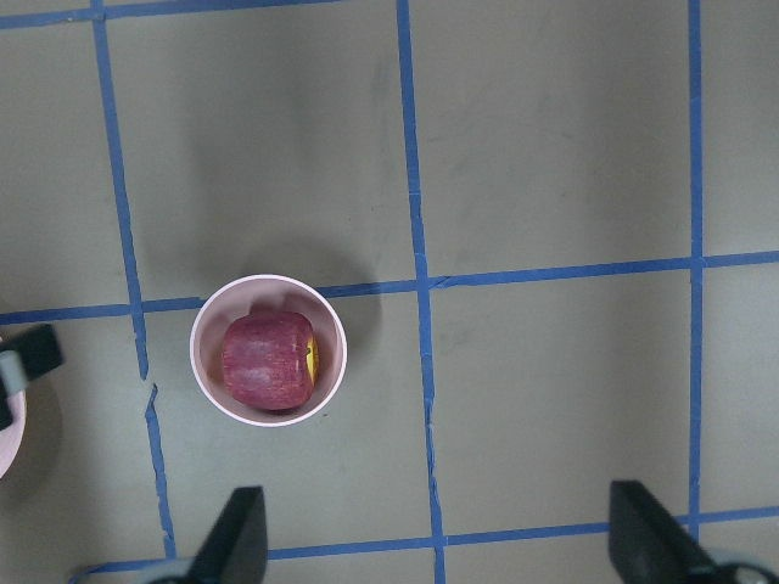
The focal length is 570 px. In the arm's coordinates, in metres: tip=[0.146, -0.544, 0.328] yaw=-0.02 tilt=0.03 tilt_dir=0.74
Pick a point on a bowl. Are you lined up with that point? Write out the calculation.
Bowl: at (265, 291)
Spot straight below the gripper: (399, 330)
Gap right in the image ≈ -0.109 m
Gap up in the image ≈ 0.039 m
Image right, in the arm's axes = (cos(yaw), sin(yaw)) = (cos(-0.02), sin(-0.02)) = (1.000, -0.020)
Image up, in the arm's axes = (-sin(yaw), cos(yaw)) = (0.020, 1.000)
Move = gap right × image right + gap up × image up = -0.109 × (1.000, -0.020) + 0.039 × (0.020, 1.000) = (-0.108, 0.041) m
Goal = tip + move = (0.146, -0.544) + (-0.108, 0.041) = (0.038, -0.503) m
Length of the move = √((-0.108)² + 0.041²) = 0.116 m
Lined up (within 0.02 m)? 0.116 ≥ 0.02, so no
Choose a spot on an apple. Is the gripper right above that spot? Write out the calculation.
Apple: at (269, 349)
Spot straight below the gripper: (399, 330)
Gap right in the image ≈ -0.098 m
Gap up in the image ≈ -0.002 m
Image right, in the arm's axes = (cos(yaw), sin(yaw)) = (cos(-0.02), sin(-0.02)) = (1.000, -0.020)
Image up, in the arm's axes = (-sin(yaw), cos(yaw)) = (0.020, 1.000)
Move = gap right × image right + gap up × image up = -0.098 × (1.000, -0.020) + (-0.002) × (0.020, 1.000) = (-0.098, 0.000) m
Goal = tip + move = (0.146, -0.544) + (-0.098, 0.000) = (0.048, -0.544) m
Length of the move = √((-0.098)² + 0.000²) = 0.098 m
Lined up (within 0.02 m)? 0.098 ≥ 0.02, so no
